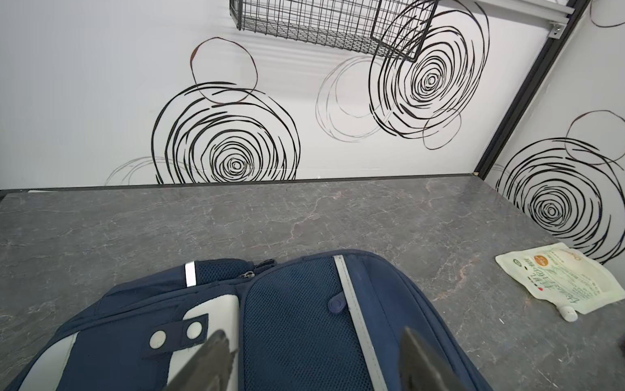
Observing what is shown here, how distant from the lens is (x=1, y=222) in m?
0.434

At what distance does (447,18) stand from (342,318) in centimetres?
62.2

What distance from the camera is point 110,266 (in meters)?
0.407

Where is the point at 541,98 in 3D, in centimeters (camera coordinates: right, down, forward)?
(62.3, -24.6, 72.3)

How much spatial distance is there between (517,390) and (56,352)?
0.533 m

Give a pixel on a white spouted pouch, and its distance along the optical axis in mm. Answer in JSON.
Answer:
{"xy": [557, 279], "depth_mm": 534}

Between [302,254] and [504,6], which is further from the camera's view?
[504,6]

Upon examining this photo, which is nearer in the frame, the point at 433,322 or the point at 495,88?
the point at 433,322

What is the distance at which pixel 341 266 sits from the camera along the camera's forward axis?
339 millimetres

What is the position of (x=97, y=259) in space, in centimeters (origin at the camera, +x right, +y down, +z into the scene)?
(-32.0, 8.8, 41.3)

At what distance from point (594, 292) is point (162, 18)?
89.9 cm

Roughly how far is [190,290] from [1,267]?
0.961 ft

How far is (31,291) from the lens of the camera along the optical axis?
36.3cm

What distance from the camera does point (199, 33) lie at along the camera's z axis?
1.561 feet

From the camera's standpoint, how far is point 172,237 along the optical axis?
1.533 feet

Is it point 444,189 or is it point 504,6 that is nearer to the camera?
point 504,6

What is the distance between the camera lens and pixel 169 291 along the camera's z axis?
317 millimetres

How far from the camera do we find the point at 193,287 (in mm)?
322
